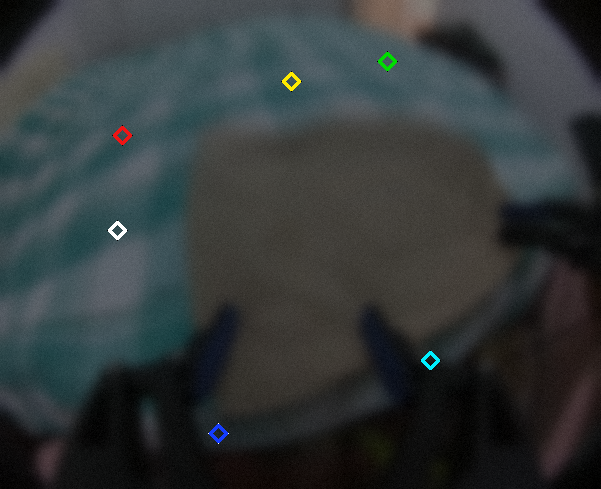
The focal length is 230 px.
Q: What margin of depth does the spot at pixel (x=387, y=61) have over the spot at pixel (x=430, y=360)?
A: 38 centimetres
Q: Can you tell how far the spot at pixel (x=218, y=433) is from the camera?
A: 13 centimetres
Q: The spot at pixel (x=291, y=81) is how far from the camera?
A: 36 centimetres
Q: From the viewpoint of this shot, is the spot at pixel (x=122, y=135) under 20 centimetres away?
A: no
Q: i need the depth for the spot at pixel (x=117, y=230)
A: 21 centimetres
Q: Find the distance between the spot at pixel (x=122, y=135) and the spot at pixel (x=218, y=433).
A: 47 centimetres
